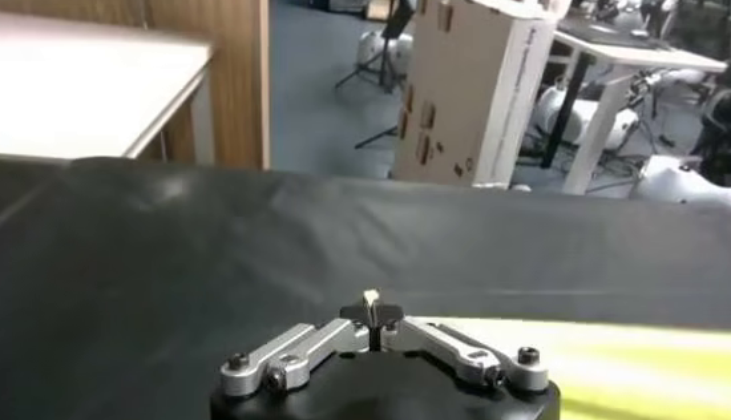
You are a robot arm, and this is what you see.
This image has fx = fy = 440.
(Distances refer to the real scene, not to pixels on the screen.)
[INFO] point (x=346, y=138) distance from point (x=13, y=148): 224.9 centimeters
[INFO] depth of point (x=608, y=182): 246.2 centimeters
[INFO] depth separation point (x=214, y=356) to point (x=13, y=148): 23.4 centimeters
